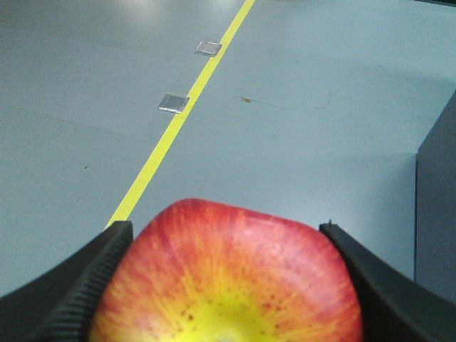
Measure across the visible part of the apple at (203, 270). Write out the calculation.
Real size: about 6.3 cm
Edge pixels: (116, 270), (346, 270)
Size in the image = 346 - 116 = 230 px
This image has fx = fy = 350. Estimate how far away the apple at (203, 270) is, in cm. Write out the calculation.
Distance = focal length * real size / size in the image = 350 * 6.3 / 230 = 9.6 cm
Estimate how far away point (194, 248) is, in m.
0.096
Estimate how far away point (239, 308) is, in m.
0.089
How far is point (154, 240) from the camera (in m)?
0.100
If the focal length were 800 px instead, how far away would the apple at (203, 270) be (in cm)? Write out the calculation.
Distance = focal length * real size / size in the image = 800 * 6.3 / 230 = 21.9 cm
